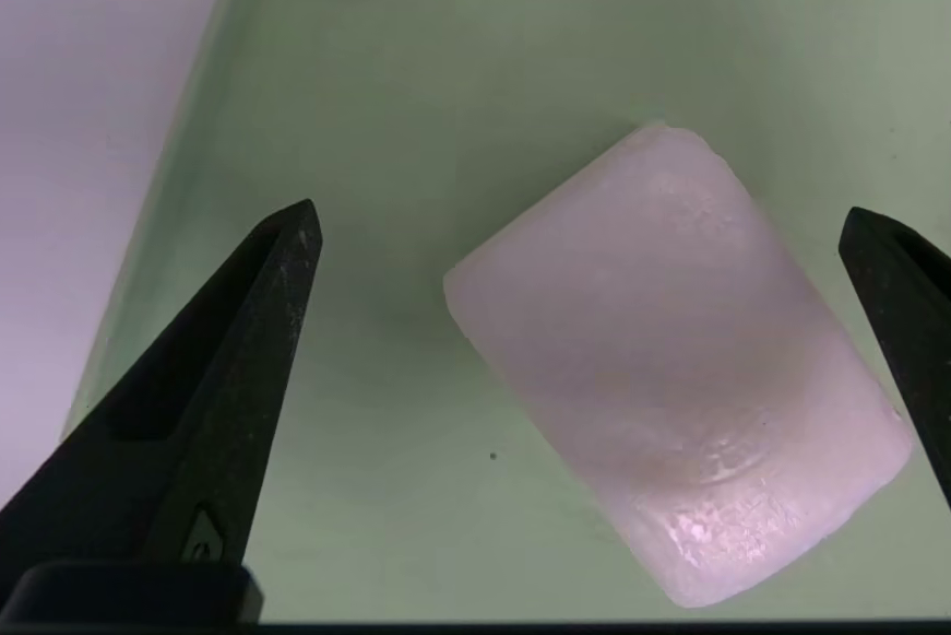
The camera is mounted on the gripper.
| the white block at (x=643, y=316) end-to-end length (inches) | 3 |
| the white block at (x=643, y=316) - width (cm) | 6 |
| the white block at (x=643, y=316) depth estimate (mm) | 135 |
